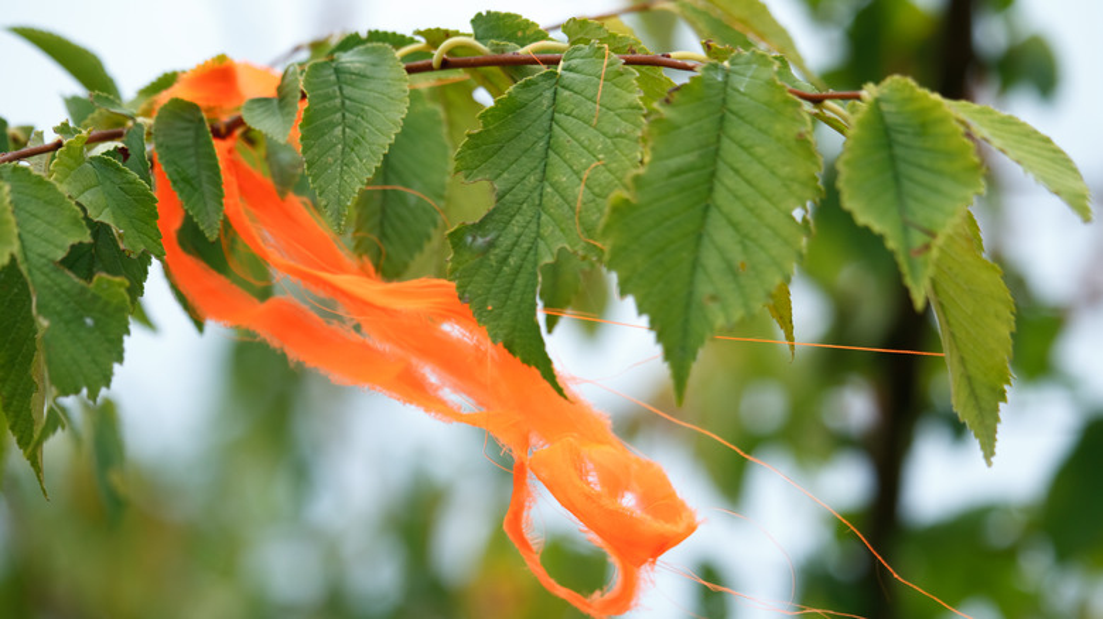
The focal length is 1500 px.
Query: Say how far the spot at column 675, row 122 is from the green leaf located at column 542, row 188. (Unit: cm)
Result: 3.8 centimetres.
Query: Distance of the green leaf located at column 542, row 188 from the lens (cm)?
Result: 32.8 centimetres.
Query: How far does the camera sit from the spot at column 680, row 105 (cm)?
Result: 30.7 centimetres.
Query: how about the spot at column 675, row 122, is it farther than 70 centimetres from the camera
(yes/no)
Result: No.
